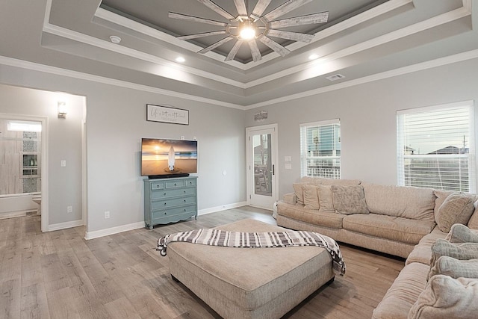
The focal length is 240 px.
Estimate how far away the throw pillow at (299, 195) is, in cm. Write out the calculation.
Edge pixels: (299, 183), (299, 204)
True span ~ 37.6 cm
Apparent span = 204 - 183 = 21 px
Depth = focal length * true span / apparent span = 240 * 37.6 / 21 = 429.7 cm
